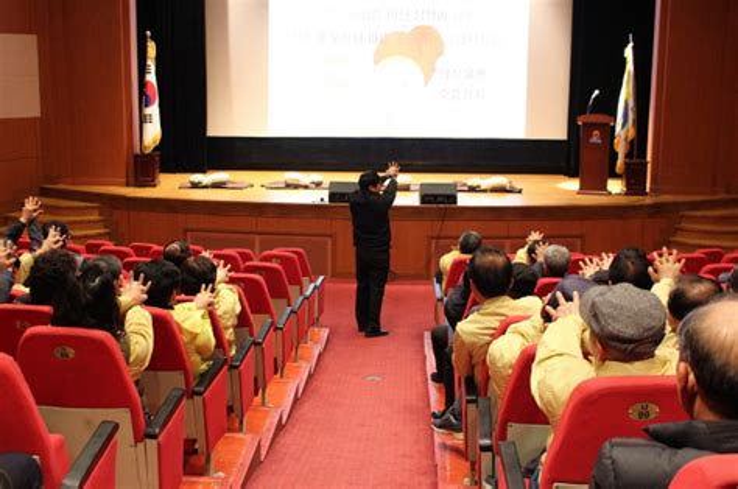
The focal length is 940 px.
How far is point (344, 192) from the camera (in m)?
9.258
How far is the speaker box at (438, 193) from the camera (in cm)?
927.3
